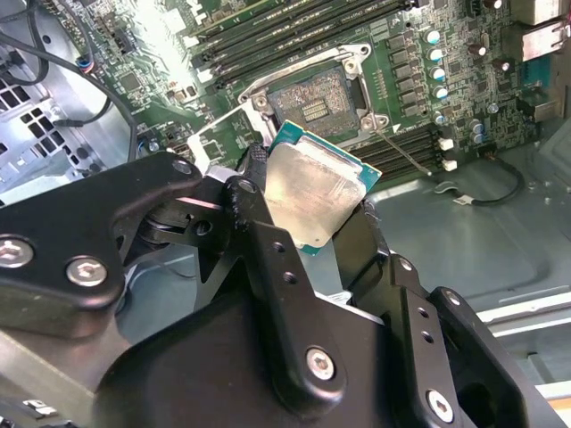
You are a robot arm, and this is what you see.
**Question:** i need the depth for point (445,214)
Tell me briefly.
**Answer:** 27.0 cm from the camera.

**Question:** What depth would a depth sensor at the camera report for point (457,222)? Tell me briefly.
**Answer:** About 25.9 cm from the camera.

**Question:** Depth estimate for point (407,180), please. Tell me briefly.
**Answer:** Depth: 30.9 cm.

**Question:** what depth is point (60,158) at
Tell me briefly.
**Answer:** 23.7 cm from the camera.

